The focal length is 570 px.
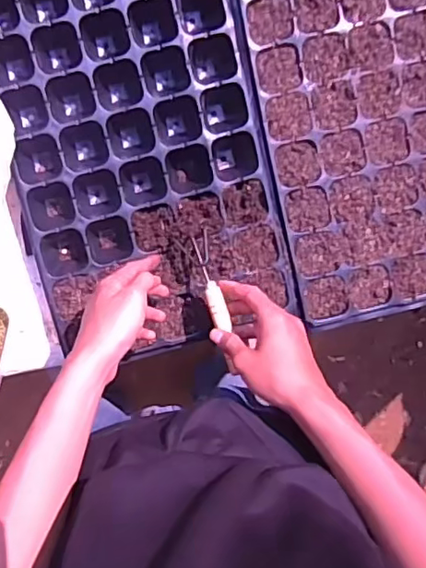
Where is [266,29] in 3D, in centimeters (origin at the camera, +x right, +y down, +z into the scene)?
(5.3, -27.4, 63.2)

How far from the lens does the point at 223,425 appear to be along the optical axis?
514 mm

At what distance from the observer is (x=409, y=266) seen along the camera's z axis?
0.69 m

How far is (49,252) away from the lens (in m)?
0.65

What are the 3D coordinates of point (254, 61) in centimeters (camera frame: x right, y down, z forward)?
(4.0, -24.2, 63.6)

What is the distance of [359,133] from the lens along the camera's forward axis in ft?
2.18

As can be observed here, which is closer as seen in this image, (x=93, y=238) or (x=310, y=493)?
(x=310, y=493)

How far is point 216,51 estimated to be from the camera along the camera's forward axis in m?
0.65

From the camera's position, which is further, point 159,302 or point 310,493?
point 159,302

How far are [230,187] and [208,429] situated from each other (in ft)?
0.87

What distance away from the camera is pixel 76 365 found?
476mm

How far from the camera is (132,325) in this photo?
0.51 meters

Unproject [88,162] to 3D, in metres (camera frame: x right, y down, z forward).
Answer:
(-0.143, -0.136, 0.635)

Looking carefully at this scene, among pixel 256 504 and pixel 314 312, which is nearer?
pixel 256 504

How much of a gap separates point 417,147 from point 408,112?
4.0 centimetres

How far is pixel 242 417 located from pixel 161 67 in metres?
0.39

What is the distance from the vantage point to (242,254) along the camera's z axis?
2.135ft

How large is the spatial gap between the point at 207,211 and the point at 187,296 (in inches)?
3.83

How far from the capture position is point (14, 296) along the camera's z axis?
2.161ft

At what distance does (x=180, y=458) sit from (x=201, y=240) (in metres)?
0.27

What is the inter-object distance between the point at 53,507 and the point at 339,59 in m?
0.54
